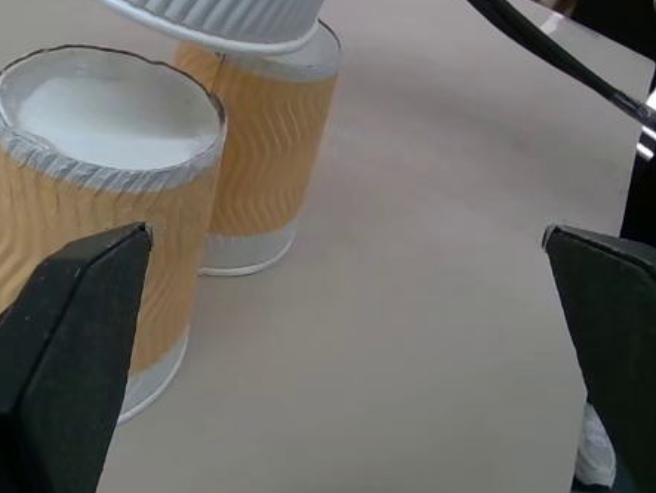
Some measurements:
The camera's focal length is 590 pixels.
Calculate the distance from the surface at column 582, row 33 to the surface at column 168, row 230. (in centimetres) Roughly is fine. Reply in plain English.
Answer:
I get 63 cm.
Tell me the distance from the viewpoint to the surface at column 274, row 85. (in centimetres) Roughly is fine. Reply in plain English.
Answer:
The camera is 17 cm from the surface at column 274, row 85.
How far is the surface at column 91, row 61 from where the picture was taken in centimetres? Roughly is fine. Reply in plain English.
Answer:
Its depth is about 14 cm.
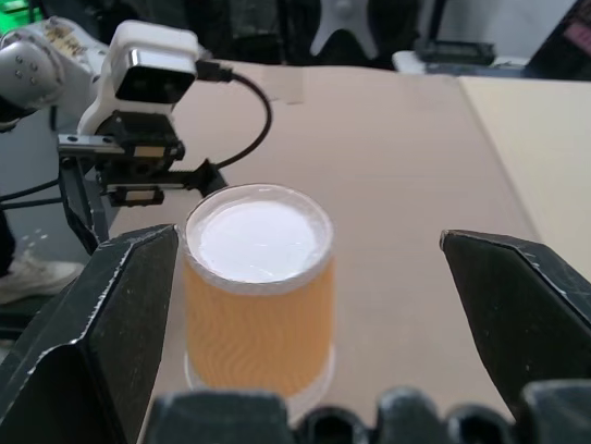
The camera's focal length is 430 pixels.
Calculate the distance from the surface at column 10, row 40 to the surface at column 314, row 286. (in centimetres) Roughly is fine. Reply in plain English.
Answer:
I get 30 cm.
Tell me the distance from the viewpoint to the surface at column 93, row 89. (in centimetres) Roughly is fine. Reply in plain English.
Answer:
The camera is 32 cm from the surface at column 93, row 89.
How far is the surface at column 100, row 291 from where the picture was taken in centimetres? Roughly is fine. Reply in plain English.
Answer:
Its depth is about 6 cm.
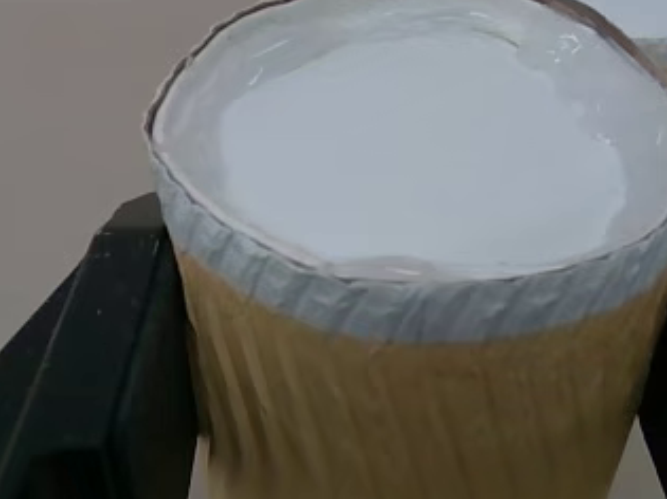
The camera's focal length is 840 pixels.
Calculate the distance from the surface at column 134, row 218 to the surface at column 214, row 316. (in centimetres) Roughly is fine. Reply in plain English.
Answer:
I get 2 cm.
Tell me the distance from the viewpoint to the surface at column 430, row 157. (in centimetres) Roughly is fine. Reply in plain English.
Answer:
The camera is 8 cm from the surface at column 430, row 157.
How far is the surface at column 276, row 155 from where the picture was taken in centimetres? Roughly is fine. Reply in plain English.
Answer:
Its depth is about 8 cm.
